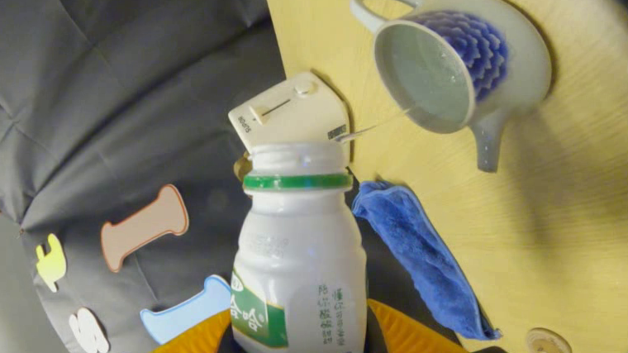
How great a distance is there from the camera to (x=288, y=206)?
89 millimetres

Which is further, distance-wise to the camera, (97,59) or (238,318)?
(97,59)

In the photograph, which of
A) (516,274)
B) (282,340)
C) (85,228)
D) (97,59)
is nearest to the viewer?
(282,340)

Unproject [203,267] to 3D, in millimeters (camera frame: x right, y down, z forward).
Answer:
(-239, 223, 507)

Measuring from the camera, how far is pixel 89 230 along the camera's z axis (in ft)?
1.819

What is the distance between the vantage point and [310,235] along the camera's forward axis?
3.42 inches

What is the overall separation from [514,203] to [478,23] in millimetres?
188

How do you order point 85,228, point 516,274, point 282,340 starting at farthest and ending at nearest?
point 85,228
point 516,274
point 282,340

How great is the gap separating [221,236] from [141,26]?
55.9cm

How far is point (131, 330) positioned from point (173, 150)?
1.874ft

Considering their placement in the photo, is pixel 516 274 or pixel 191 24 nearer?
pixel 516 274

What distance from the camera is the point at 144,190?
0.574m

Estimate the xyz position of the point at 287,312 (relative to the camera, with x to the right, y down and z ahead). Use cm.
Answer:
(-0.8, 5.2, 7.8)

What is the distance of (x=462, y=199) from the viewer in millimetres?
274

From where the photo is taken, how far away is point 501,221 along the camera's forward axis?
0.722ft

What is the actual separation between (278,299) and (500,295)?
35.7 centimetres

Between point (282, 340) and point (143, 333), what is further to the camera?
point (143, 333)

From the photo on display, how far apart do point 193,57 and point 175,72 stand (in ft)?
0.217

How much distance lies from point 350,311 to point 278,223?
4.6 cm

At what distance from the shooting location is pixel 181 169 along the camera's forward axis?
0.581 m

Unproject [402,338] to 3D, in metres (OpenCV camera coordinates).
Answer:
(0.039, 0.077, 0.088)

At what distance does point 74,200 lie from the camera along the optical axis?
0.586 m

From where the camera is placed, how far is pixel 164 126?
23.97 inches
